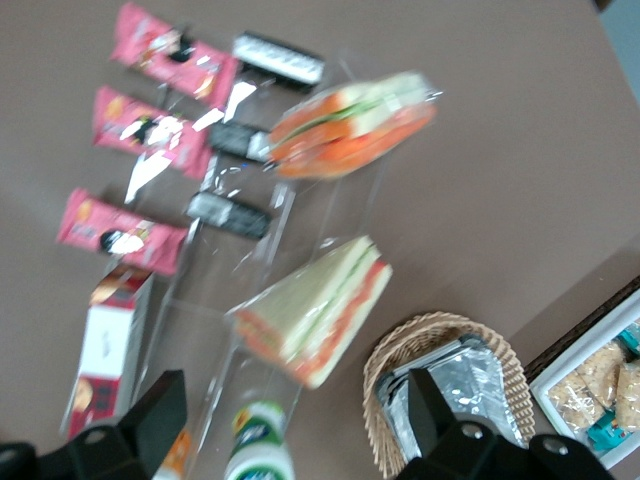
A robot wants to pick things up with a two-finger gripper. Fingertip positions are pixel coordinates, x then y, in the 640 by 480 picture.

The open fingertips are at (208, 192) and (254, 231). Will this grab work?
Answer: No

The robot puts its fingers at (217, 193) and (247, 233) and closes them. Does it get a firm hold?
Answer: No

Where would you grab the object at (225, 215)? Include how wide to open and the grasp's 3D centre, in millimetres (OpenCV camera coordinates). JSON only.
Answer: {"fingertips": [[222, 236], [240, 187]], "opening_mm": 51, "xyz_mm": [-91, -28, 377]}

